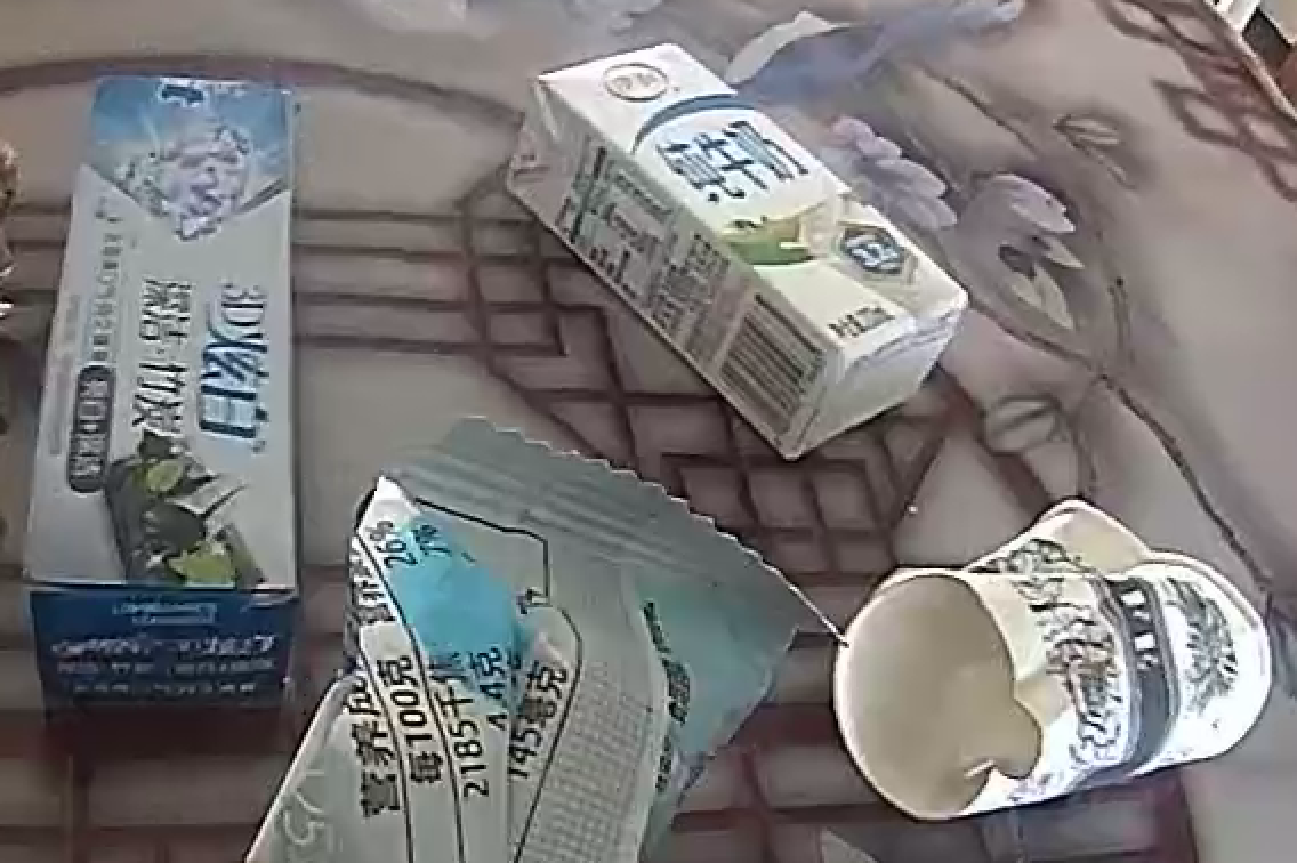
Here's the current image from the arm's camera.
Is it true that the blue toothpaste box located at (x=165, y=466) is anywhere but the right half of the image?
yes
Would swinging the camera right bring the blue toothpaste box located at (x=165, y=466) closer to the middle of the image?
no
